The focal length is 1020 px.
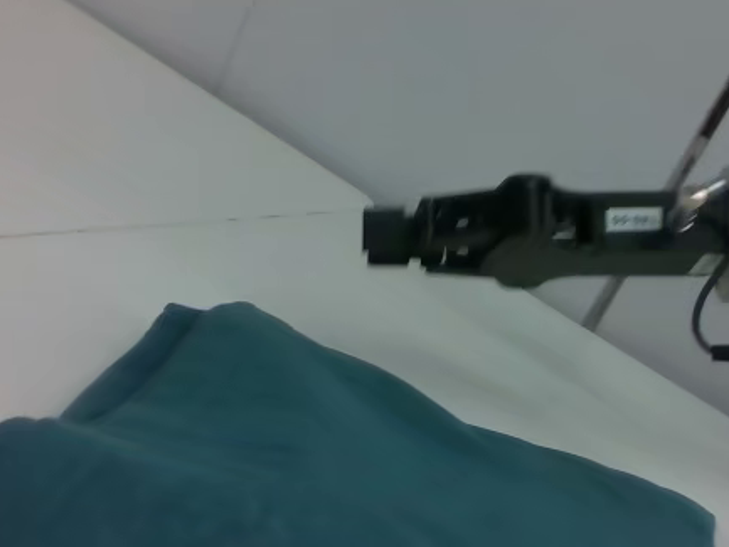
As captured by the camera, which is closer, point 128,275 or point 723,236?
point 723,236

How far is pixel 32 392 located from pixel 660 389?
18.84 inches

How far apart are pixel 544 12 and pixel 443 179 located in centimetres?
14.6

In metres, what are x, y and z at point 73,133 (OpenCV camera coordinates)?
(-0.185, -0.089, 0.654)

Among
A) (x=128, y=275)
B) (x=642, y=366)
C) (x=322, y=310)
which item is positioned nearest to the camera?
(x=128, y=275)

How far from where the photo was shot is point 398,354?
56.6cm

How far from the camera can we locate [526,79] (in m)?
0.767

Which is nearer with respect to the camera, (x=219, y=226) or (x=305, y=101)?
(x=219, y=226)

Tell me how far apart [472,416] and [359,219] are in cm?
26.8

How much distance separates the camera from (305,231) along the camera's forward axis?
0.686 m

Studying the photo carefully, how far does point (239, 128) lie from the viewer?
84.8 cm

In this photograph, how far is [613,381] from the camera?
690 millimetres

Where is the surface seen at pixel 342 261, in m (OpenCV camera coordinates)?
(-0.014, -0.008, 0.666)

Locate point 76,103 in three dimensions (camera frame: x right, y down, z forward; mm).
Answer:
(-199, -118, 715)

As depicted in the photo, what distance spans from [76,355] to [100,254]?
0.353ft

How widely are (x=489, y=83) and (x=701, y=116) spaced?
0.159 meters

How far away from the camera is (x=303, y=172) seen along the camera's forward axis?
0.819 metres

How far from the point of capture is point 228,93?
0.907 m

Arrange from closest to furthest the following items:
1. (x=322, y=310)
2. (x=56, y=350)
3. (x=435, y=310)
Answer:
(x=56, y=350), (x=322, y=310), (x=435, y=310)

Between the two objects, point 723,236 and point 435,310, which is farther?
point 435,310

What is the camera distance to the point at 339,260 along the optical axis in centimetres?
66.3

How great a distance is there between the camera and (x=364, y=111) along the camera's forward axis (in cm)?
84.3

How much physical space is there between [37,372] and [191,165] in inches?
13.21
